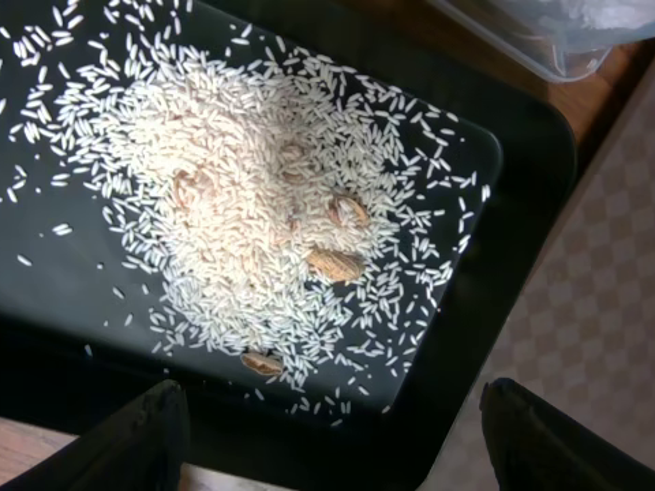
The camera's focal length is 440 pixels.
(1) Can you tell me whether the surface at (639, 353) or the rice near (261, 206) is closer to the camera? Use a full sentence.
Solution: Between the surface at (639, 353) and the rice near (261, 206), the one that comes first in depth is the rice near (261, 206).
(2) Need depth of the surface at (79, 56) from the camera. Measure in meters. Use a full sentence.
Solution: The camera sees the surface at (79, 56) at a depth of 0.176 m.
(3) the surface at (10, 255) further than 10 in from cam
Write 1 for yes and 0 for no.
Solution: 0
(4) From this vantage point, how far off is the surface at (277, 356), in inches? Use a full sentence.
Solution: Relative to the camera, the surface at (277, 356) sits at a depth of 8.5 in.
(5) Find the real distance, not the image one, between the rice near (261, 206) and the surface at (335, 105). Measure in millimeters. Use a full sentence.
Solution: The segment joining the rice near (261, 206) and the surface at (335, 105) has a length of 54 mm.
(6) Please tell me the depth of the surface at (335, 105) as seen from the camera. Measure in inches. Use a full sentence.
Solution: In camera coordinates, the surface at (335, 105) has a depth of 7.5 in.
